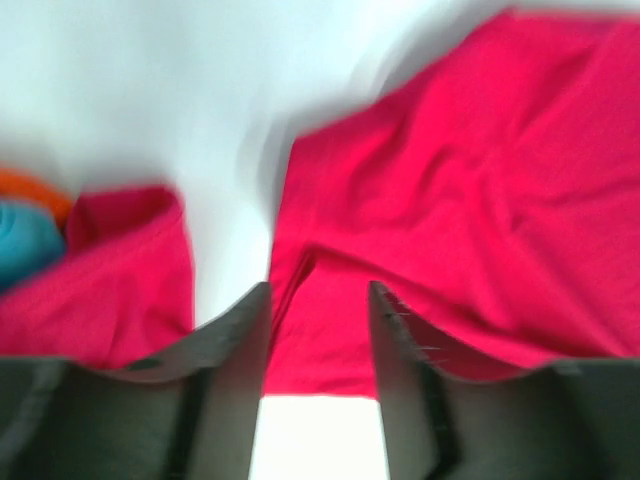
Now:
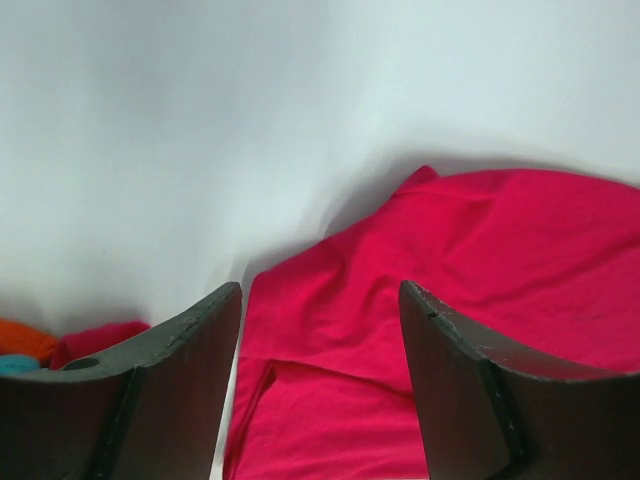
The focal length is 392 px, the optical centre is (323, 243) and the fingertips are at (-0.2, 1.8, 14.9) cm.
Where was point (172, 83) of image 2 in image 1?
out of view
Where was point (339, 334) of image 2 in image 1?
[391, 214]
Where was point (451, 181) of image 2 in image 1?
[542, 23]
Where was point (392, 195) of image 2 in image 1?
[469, 36]
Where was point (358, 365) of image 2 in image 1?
[407, 262]
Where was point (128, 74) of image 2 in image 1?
out of view
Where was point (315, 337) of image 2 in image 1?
[363, 213]
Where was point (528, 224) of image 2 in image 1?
[624, 101]
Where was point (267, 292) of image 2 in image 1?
[310, 154]
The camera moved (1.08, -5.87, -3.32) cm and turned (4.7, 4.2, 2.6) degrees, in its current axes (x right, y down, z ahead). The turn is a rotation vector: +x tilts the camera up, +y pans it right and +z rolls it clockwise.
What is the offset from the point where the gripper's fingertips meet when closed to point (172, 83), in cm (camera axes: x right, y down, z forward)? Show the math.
In image 1: out of view, so can't triangulate
Estimated depth ≈ 19.1 cm
Right of the camera = (x − centre x) × depth / focal length = (172 − 323) × 19.1 / 392 = -7.4 cm
Down from the camera = (y − centre y) × depth / focal length = (83 − 243) × 19.1 / 392 = -7.8 cm
From the fingertips = (right, down, depth) − fingertips = (-7.4, -7.8, 19.1) − (-0.2, 1.8, 14.9) = (-7.2, -9.6, 4.2) cm
Between the fingers? no
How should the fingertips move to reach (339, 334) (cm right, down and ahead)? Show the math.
In image 1: (391, 214)
Lens distortion: small
With the camera's turn undone = (391, 214) rotated by (-4.7, -4.2, -2.6) degrees = (361, 244)
Disparity in y = 244 − 334 = -90 px
Pixels from centre = 244 − 243 = 1 px
Depth = (focal length × move down − pixels from centre × move ahead) / disparity = (392 × (-5.87) − 1 × (-3.32)) / (-90) = (-2301.04 − (-3.32)) / (-90) = -2297.72 / (-90) = 25.5 cm
Right of the camera = (x − centre x) × depth / focal length = (339 − 323) × 25.5 / 392 = 1.0 cm
Down from the camera = (y − centre y) × depth / focal length = (334 − 243) × 25.5 / 392 = 5.9 cm
From the fingertips = (right, down, depth) − fingertips = (1.0, 5.9, 25.5) − (-0.2, 1.8, 14.9) = (1.2, 4.1, 10.6) cm
Between the fingers? no
